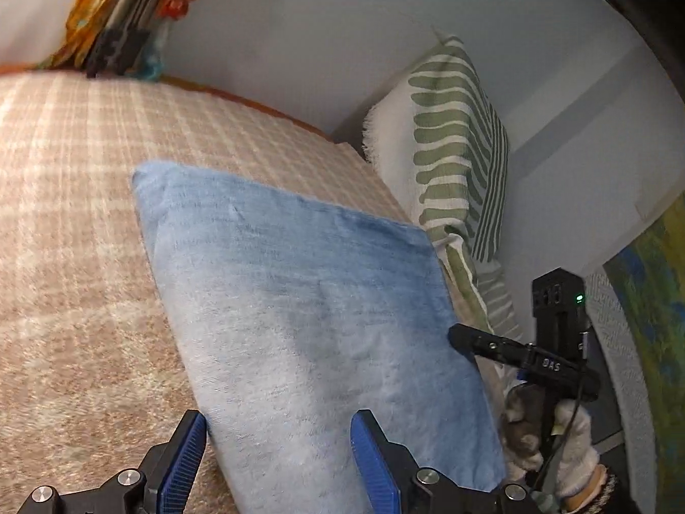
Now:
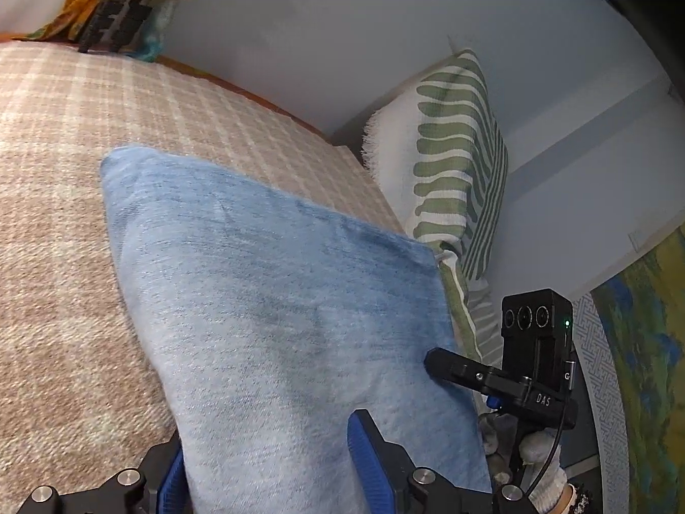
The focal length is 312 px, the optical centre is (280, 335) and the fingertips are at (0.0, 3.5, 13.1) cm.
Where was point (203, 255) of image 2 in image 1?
[222, 248]
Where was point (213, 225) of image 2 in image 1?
[228, 224]
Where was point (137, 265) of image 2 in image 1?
[171, 259]
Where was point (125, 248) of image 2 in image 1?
[157, 245]
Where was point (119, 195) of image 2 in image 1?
[151, 202]
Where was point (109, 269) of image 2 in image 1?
[146, 264]
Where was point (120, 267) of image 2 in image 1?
[154, 262]
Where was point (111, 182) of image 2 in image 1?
[143, 191]
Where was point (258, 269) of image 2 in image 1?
[267, 256]
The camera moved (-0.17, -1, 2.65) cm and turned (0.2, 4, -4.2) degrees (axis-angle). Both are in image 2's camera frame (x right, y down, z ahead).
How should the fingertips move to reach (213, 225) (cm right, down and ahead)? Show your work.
In image 1: (228, 224)
Lens distortion: small
With the camera's turn undone = (228, 224) rotated by (-0.2, -4, 4.2) degrees = (214, 219)
Shift in y = 219 - 225 = -6 px, too small to triangulate
Depth by eye ≈ 13.2 cm
Right of the camera ≈ -3.0 cm
Down from the camera ≈ -4.9 cm
Offset = (right, down, depth) - fingertips = (-3.0, -4.9, 13.2) - (0.0, 3.5, 13.1) = (-3.0, -8.4, 0.1) cm
Between the fingers? no
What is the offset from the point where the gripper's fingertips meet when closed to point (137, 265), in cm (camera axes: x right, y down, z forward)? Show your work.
In image 1: (171, 259)
Lens distortion: too large to triangulate
Depth by eye ≈ 11.3 cm
Right of the camera ≈ -5.7 cm
Down from the camera ≈ -2.8 cm
Offset = (right, down, depth) - fingertips = (-5.7, -2.8, 11.3) - (0.0, 3.5, 13.1) = (-5.7, -6.3, -1.8) cm
Between the fingers? no
